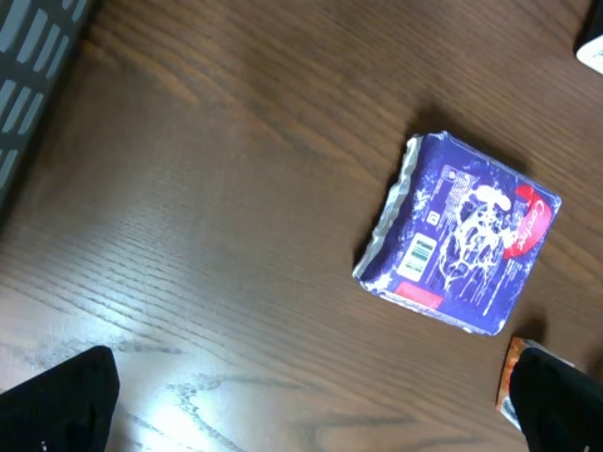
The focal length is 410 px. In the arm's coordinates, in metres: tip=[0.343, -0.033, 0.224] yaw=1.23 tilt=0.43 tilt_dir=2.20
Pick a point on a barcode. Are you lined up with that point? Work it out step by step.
Barcode: pixel (416, 259)
Going straight down, the gripper lands at: (234, 239)
Gap right in the image ≈ 0.125 m
Gap up in the image ≈ -0.010 m
Image right, in the arm's axes = (cos(yaw), sin(yaw)) = (cos(1.23), sin(1.23)) = (0.334, 0.942)
Image up, in the arm's axes = (-sin(yaw), cos(yaw)) = (-0.942, 0.334)
Move = gap right · image right + gap up · image up = 0.125 · (0.334, 0.942) + (-0.010) · (-0.942, 0.334) = (0.051, 0.114) m
Target = tip + move = (0.343, -0.033) + (0.051, 0.114) = (0.394, 0.081) m
Length of the move = √(0.051² + 0.114²) = 0.125 m
Lined up (within 0.02 m)? 0.125 ≥ 0.02, so no
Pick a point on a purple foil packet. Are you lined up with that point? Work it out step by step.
Purple foil packet: pixel (469, 214)
Going straight down, the gripper lands at: (234, 239)
Gap right in the image ≈ 0.166 m
Gap up in the image ≈ 0.023 m
Image right, in the arm's axes = (cos(yaw), sin(yaw)) = (cos(1.23), sin(1.23)) = (0.334, 0.942)
Image up, in the arm's axes = (-sin(yaw), cos(yaw)) = (-0.942, 0.334)
Move = gap right · image right + gap up · image up = 0.166 · (0.334, 0.942) + 0.023 · (-0.942, 0.334) = (0.034, 0.164) m
Target = tip + move = (0.343, -0.033) + (0.034, 0.164) = (0.377, 0.131) m
Length of the move = √(0.034² + 0.164²) = 0.167 m
Lined up (within 0.02 m)? 0.167 ≥ 0.02, so no
